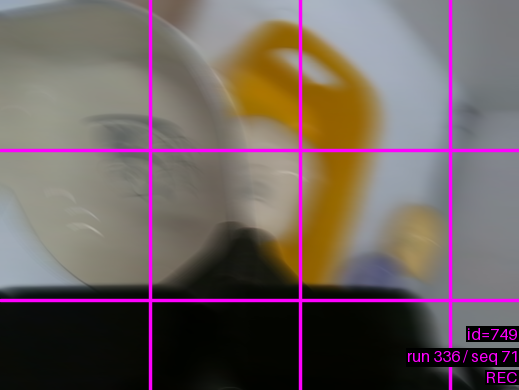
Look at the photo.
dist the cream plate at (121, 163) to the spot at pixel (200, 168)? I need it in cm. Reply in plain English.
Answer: Approximately 4.8 centimetres.
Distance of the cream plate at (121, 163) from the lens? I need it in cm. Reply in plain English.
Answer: That's 18.6 centimetres.
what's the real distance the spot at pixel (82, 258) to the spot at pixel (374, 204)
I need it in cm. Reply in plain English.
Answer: My estimate is 51.3 centimetres.
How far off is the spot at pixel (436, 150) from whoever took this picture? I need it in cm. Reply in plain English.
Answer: 68.5 centimetres.
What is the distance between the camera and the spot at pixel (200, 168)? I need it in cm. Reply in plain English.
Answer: It's 17.9 centimetres away.
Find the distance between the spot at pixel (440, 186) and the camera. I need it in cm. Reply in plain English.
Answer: 74.4 centimetres or so.
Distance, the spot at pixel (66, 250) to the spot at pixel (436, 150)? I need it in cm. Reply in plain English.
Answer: Around 71.6 centimetres, point to point.
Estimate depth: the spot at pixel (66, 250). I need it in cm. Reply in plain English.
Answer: Looks like 18.9 centimetres.
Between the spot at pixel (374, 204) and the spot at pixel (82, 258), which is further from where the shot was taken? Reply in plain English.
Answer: I'd go with the spot at pixel (374, 204).
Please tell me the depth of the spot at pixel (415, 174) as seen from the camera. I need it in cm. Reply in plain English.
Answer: Estimated at 65.0 centimetres.
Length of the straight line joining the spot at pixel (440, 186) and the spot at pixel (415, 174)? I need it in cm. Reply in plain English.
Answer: It comes to 14.4 centimetres.
